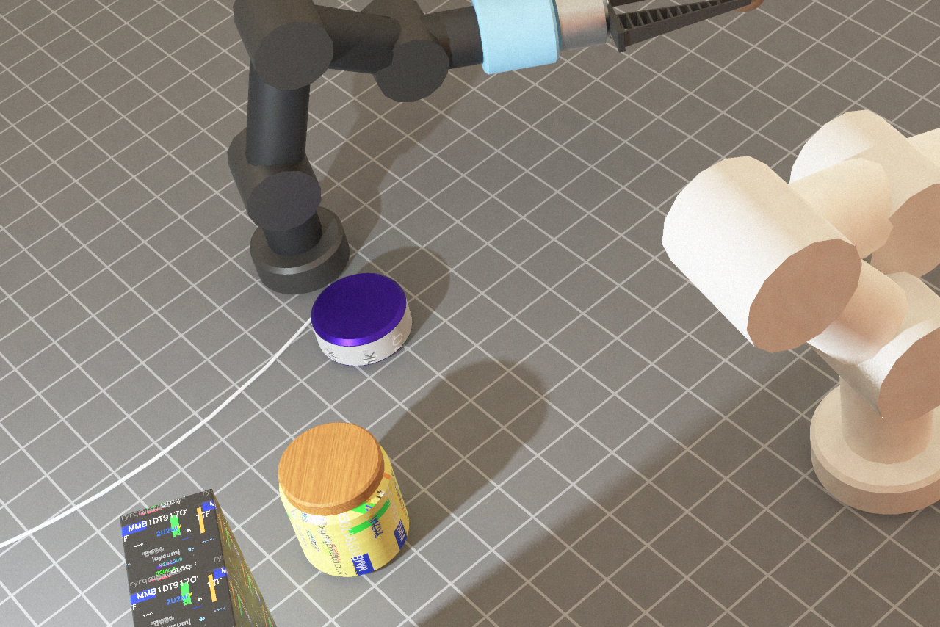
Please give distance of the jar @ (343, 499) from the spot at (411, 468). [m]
0.14

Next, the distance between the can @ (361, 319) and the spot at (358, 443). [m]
0.20

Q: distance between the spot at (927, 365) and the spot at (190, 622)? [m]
0.55

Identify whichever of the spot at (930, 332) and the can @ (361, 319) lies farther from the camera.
can @ (361, 319)

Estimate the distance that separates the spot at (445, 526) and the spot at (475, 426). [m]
0.10

